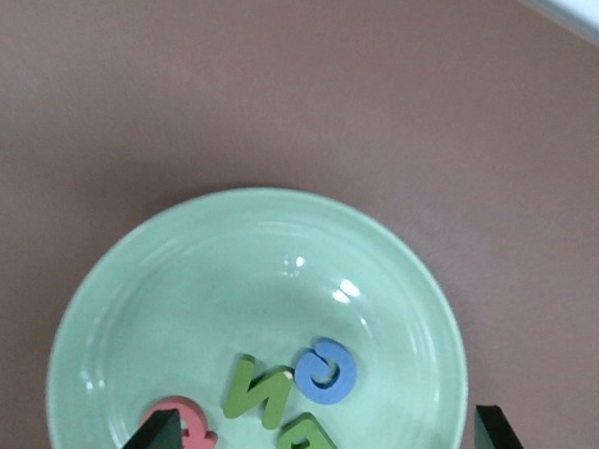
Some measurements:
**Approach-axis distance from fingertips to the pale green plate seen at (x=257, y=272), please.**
about 9.9 centimeters

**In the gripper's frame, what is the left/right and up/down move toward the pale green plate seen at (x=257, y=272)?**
left: 4.2 centimeters; up: 2.9 centimeters

